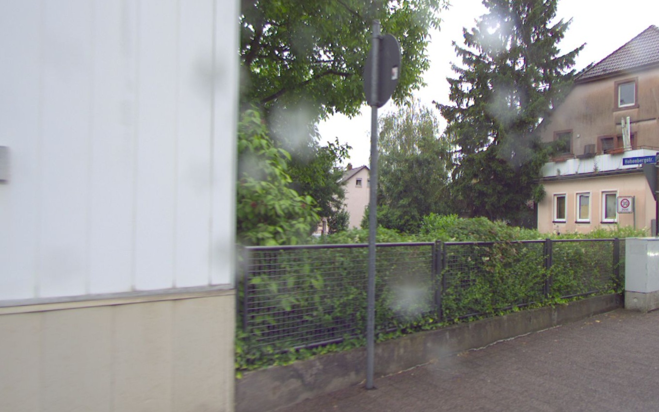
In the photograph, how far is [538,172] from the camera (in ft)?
85.3

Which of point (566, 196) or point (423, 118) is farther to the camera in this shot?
point (423, 118)

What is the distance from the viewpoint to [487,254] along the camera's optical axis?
5439 millimetres

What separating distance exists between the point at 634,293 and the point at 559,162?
61.0 ft

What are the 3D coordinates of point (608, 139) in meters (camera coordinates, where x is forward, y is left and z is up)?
(26.52, -15.75, 3.60)

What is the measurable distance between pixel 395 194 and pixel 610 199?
2212 cm

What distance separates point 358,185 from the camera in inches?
2323

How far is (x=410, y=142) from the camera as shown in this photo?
152 ft

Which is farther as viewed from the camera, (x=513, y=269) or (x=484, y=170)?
(x=484, y=170)

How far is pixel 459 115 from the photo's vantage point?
30.4 metres

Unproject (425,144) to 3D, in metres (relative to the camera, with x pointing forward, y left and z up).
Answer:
(42.11, -8.50, 5.21)

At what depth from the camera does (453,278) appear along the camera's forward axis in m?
5.08

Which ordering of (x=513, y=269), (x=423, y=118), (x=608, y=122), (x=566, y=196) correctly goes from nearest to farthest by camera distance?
(x=513, y=269)
(x=566, y=196)
(x=608, y=122)
(x=423, y=118)

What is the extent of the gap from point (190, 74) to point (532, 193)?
26.1 meters

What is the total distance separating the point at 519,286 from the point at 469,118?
80.7ft

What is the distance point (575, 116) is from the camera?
28.0m

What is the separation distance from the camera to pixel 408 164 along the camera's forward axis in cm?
4347

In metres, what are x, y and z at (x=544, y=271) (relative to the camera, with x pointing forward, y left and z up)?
(6.21, -2.83, -0.83)

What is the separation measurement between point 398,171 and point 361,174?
15799 mm

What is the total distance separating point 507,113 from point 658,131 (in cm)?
778

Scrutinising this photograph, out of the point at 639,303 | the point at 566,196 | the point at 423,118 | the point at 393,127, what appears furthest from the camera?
the point at 393,127

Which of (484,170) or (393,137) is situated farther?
(393,137)

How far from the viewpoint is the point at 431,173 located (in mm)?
41483
